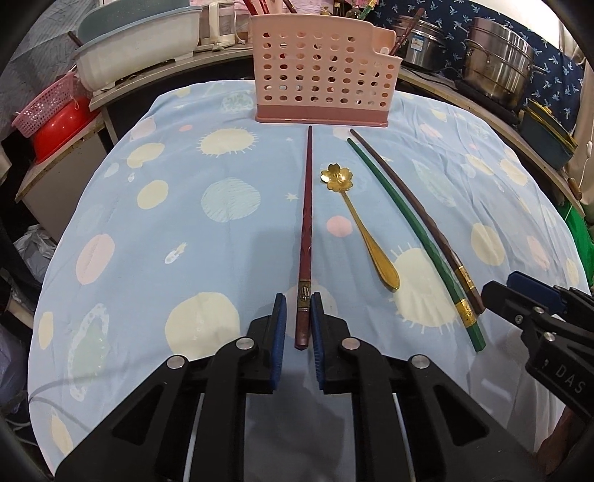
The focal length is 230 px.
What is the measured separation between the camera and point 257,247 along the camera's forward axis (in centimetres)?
15.0

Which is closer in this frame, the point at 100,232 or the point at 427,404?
the point at 427,404

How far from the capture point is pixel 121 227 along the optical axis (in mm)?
152

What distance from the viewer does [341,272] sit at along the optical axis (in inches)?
5.53

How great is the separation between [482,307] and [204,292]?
7.51 inches

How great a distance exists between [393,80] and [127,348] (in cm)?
37.5

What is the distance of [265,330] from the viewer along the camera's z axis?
0.086 metres

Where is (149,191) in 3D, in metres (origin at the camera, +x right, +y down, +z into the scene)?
(-0.140, -0.047, 0.180)

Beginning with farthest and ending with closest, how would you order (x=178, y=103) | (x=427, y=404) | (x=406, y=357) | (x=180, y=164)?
1. (x=178, y=103)
2. (x=180, y=164)
3. (x=406, y=357)
4. (x=427, y=404)

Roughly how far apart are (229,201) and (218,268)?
0.061 meters

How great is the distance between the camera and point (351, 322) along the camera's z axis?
121 mm

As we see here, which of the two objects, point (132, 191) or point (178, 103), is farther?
point (178, 103)

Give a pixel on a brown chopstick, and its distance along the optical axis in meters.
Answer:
(415,200), 0.180 meters

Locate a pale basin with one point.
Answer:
(137, 48)

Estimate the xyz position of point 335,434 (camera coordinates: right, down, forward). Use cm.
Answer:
(1.9, 9.6, 8.2)

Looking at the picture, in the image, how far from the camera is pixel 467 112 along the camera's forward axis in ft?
1.159

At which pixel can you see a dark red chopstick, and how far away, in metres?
(306, 222), 0.163 metres

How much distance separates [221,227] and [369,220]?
11.0 cm

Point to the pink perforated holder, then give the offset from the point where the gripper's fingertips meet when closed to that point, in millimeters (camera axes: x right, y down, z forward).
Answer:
(319, 73), offset (26, -230, 85)

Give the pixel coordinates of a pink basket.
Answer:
(45, 106)

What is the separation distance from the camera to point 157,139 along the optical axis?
24.1 centimetres

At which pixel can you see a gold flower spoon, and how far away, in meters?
[356,218], 0.168 meters

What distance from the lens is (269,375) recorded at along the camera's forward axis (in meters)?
0.065
